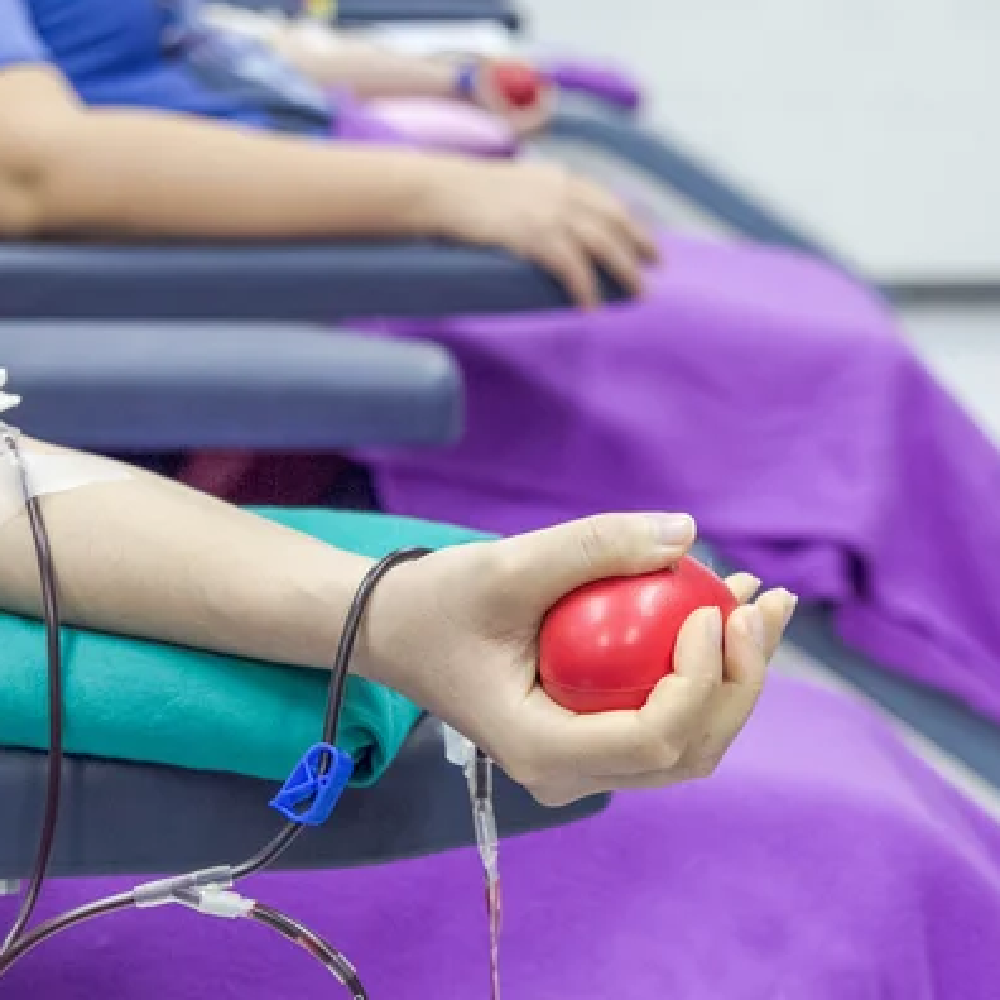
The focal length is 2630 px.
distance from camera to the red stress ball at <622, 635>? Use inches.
31.8 inches
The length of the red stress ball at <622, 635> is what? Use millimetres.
63 millimetres
